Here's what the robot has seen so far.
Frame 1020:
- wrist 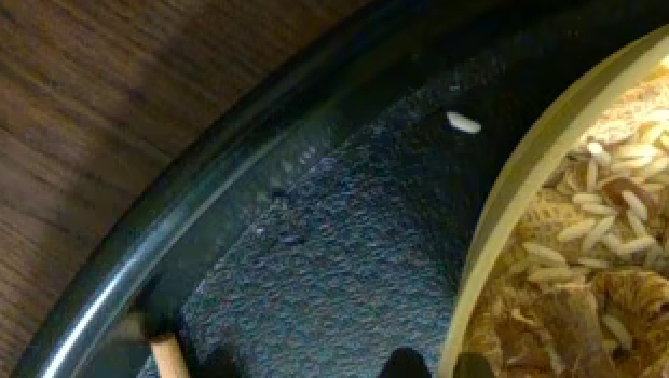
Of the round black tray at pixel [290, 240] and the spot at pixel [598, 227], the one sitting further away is the round black tray at pixel [290, 240].
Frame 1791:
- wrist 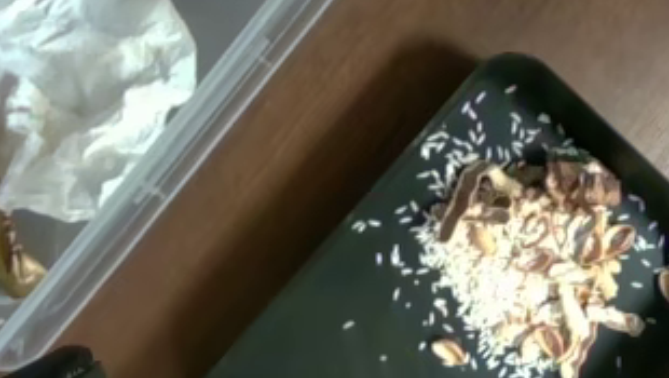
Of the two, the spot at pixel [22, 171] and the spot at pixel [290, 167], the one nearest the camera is the spot at pixel [22, 171].
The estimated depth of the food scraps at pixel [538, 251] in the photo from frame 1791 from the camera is 35.7 cm.
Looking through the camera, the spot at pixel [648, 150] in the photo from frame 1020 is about 9.8 cm away.
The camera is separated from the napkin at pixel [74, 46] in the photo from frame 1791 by 34.1 cm.
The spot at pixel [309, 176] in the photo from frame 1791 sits 37.1 cm from the camera.
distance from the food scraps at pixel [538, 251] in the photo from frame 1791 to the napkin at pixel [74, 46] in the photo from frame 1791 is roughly 24.7 cm
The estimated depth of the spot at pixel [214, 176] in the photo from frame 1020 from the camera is 11.4 cm.
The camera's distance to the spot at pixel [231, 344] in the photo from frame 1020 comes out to 13.3 cm.
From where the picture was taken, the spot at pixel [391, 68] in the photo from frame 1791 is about 36.2 cm away.
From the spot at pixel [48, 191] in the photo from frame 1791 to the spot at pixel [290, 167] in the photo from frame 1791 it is 11.2 cm.
